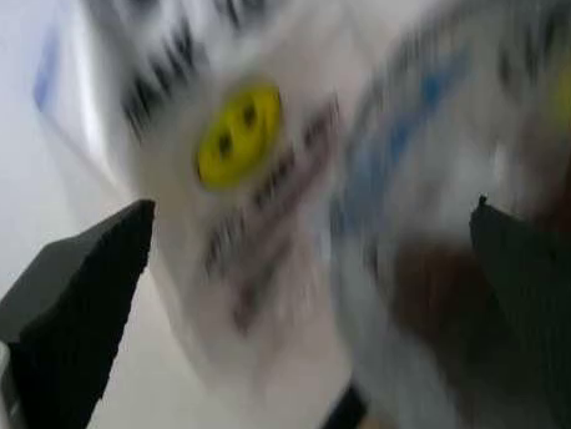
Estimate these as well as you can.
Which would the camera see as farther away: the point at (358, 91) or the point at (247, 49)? It would be the point at (358, 91).
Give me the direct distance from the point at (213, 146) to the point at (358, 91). I get 18.0 cm.
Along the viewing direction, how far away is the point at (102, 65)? It's roughly 32.9 cm from the lens.
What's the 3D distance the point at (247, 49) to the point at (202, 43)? I'd say 4.6 cm.
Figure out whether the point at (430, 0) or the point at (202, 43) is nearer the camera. The point at (202, 43), it seems.
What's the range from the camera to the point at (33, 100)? 36.7 cm, roughly.
